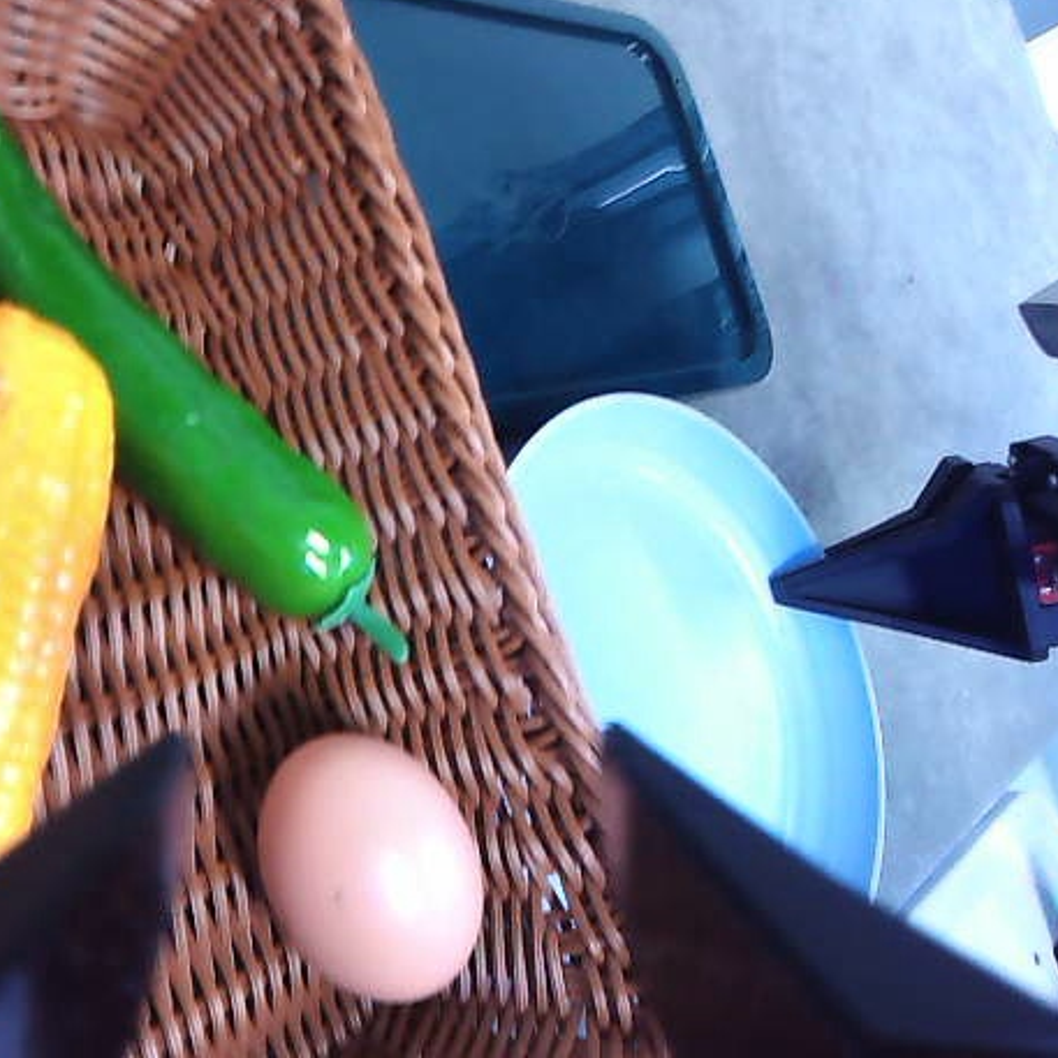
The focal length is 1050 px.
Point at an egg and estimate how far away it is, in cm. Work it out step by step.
Position in the image: (369, 869)
Edge pixels: (310, 739), (430, 995)
Size in pixels = √((430 - 310)² + (995 - 739)²) = 283 px
True size ≈ 5.7 cm
Depth = focal length × true size / size in pixels = 1050 × 5.7 / 283 = 21.1 cm
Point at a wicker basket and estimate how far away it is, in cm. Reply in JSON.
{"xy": [336, 295], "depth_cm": 25.2}
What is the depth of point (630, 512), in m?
0.366
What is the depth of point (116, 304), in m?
0.220
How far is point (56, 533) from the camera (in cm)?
18.1
